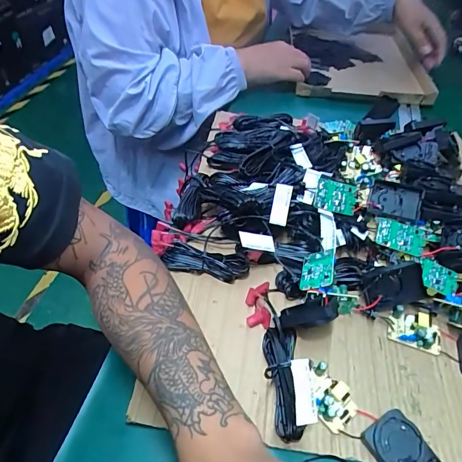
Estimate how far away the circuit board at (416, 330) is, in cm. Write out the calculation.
Endpoints: (385, 318), (440, 337)
Actual span ≈ 5.9 cm
Span in pixels = √((440 − 385)² + (337 − 318)²) = 58 px
Focal length ≈ 380 px
Distance from the camera = focal length × actual span ÷ span in pixels = 380 × 5.9 ÷ 58 = 38.7 cm
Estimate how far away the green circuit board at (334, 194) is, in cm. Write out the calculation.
Endpoints: (315, 192), (355, 202)
Actual span ≈ 4.9 cm
Span in pixels = √((355 − 315)² + (202 − 192)²) = 41 px
Distance from the camera = focal length × actual span ÷ span in pixels = 380 × 4.9 ÷ 41 = 45.4 cm
